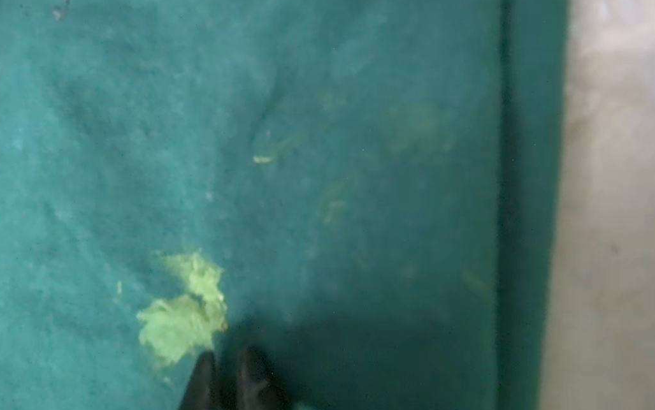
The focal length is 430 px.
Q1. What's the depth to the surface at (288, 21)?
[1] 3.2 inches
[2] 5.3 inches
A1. 1

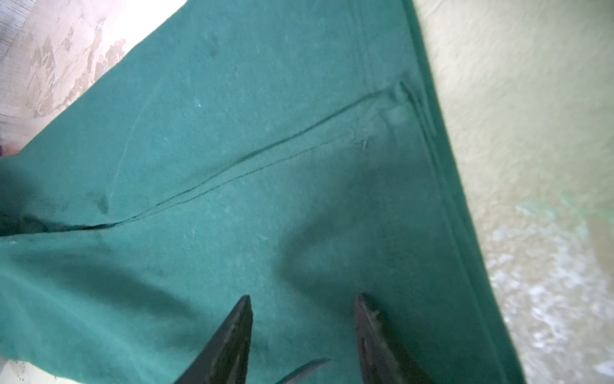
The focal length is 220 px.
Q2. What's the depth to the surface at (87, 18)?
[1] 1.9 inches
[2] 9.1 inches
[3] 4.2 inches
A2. 2

